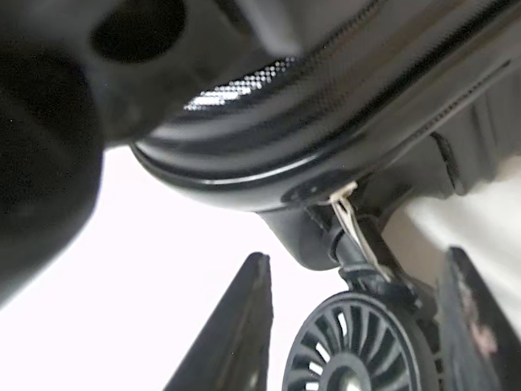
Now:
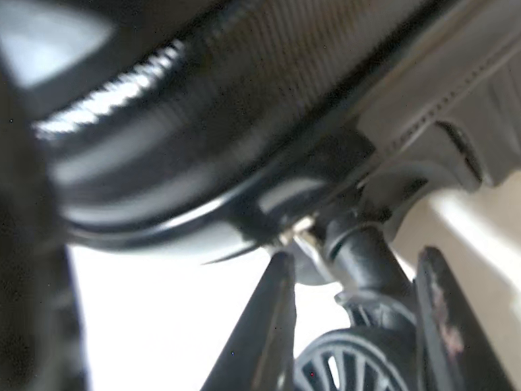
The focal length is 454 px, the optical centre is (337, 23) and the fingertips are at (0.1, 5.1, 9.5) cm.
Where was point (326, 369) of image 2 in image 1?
[336, 321]
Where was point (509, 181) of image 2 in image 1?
[474, 191]
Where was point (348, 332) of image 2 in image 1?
[355, 291]
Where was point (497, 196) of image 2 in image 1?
[462, 203]
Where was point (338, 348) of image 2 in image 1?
[347, 303]
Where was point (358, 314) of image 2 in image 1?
[358, 284]
